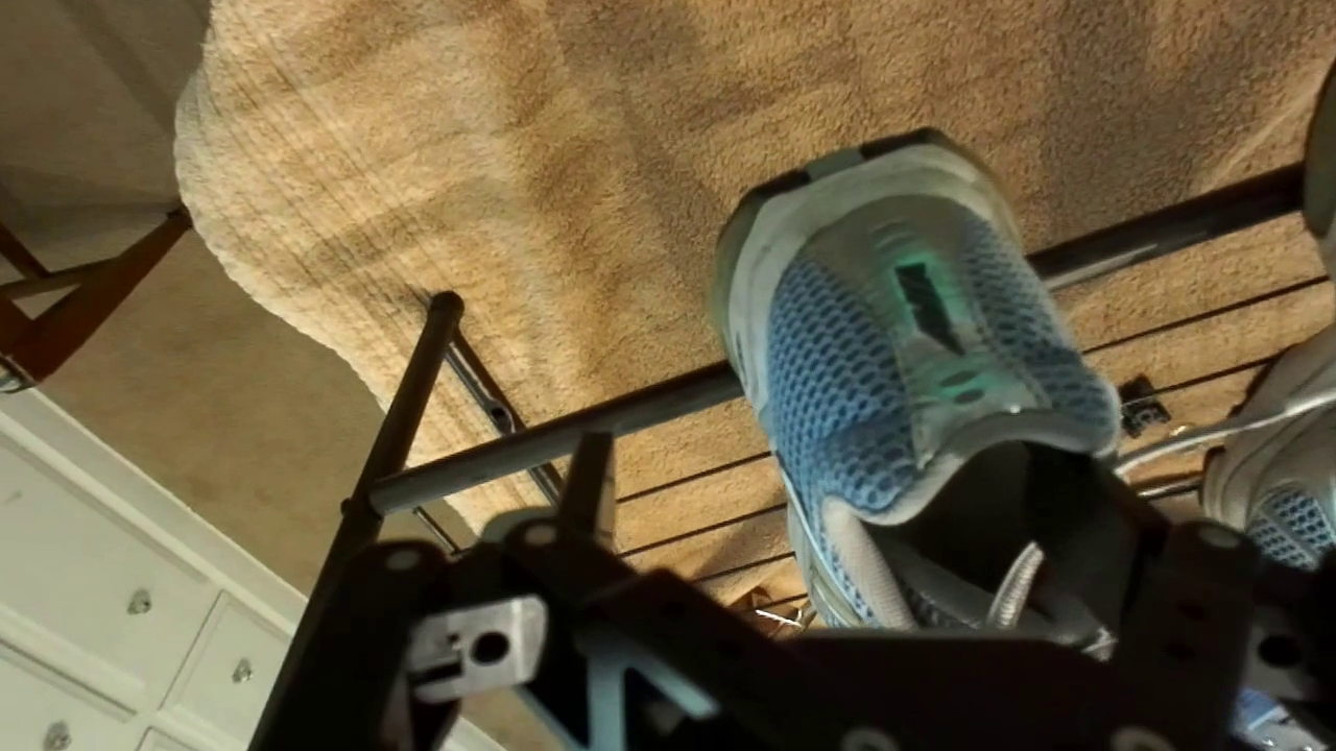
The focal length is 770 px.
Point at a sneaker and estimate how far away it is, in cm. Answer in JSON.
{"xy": [902, 347], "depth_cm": 15.2}
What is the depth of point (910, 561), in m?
0.201
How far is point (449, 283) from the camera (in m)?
0.397
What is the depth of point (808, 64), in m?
0.337
